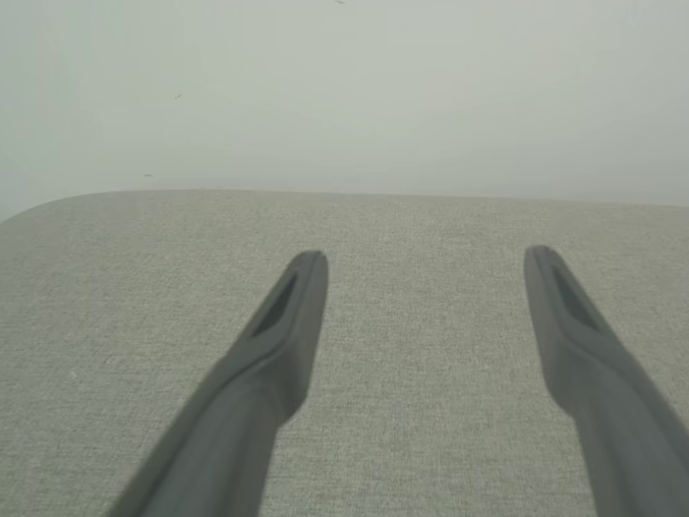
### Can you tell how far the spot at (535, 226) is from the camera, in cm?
42.1

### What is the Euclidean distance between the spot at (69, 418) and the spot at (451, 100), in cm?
50.8

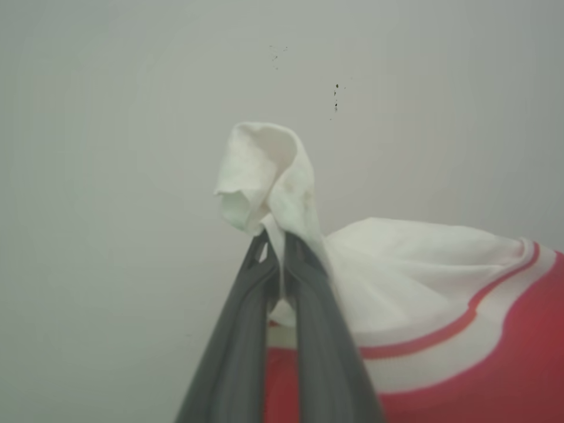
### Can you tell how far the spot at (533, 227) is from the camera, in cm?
46.5

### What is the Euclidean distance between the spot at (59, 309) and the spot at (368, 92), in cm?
54.2

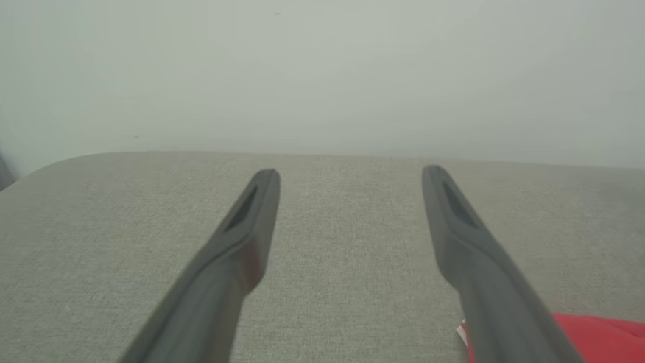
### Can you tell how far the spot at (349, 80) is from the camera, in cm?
61.7

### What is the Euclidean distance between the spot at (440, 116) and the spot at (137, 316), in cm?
54.5

